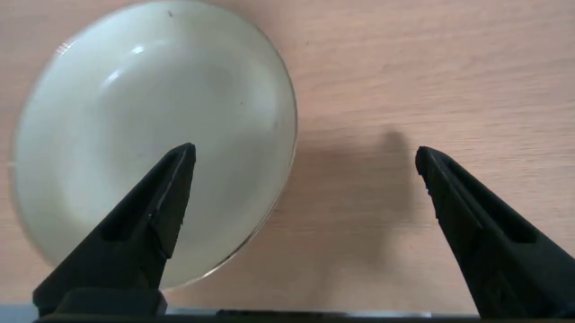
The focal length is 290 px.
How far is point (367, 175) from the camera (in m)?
0.154
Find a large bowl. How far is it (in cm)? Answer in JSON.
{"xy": [168, 77], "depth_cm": 17.8}
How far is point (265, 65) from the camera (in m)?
0.163
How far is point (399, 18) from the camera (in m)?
0.179
